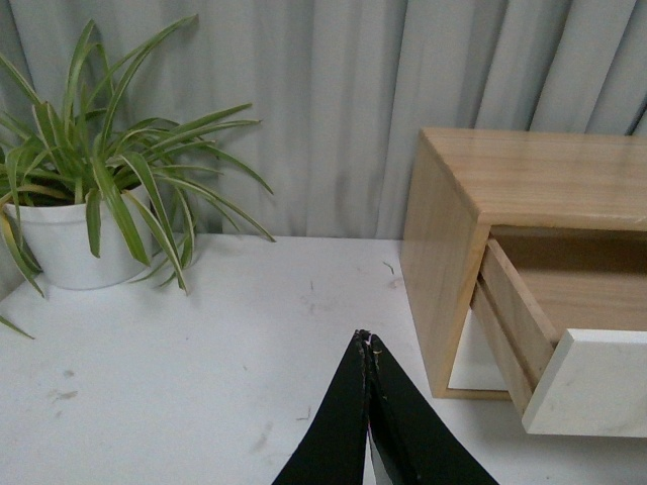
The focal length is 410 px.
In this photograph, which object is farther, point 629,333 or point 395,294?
point 395,294

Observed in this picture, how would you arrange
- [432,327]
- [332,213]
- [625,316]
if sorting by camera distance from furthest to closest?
[332,213]
[432,327]
[625,316]

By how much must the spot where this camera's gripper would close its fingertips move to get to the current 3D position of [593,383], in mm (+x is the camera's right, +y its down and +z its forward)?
(138, 52, 115)

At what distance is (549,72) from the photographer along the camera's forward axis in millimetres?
530

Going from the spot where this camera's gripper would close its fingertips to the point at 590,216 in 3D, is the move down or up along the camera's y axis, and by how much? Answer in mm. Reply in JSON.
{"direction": "up", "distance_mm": 45}

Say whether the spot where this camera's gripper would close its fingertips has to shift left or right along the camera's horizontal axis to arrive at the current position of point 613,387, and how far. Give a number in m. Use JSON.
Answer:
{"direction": "right", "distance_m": 0.149}

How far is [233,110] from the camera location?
57.8cm

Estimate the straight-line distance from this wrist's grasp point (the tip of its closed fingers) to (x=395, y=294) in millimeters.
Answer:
480

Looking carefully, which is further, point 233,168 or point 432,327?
point 233,168

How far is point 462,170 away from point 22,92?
1.769 ft

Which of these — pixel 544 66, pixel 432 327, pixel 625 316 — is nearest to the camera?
pixel 625 316

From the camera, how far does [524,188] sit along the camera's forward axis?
347 millimetres

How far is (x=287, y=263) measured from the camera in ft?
2.07

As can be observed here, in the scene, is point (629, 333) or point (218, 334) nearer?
point (629, 333)

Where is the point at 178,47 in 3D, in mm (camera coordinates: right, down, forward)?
(-198, -273, 545)

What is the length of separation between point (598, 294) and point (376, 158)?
13.91 inches

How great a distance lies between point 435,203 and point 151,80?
429 millimetres

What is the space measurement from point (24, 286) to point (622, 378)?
0.67 meters

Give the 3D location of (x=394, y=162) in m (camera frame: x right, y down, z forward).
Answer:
(0.107, -0.129, 0.604)

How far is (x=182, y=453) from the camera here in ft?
1.17

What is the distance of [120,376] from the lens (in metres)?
0.43

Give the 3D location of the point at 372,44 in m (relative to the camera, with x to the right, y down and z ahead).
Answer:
(0.065, -0.268, 0.527)

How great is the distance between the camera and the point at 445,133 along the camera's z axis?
1.672 ft

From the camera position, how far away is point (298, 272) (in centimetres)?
60.9

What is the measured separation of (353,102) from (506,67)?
0.21m

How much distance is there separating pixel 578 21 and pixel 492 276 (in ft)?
1.28

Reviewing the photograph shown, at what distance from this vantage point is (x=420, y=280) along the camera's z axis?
496 mm
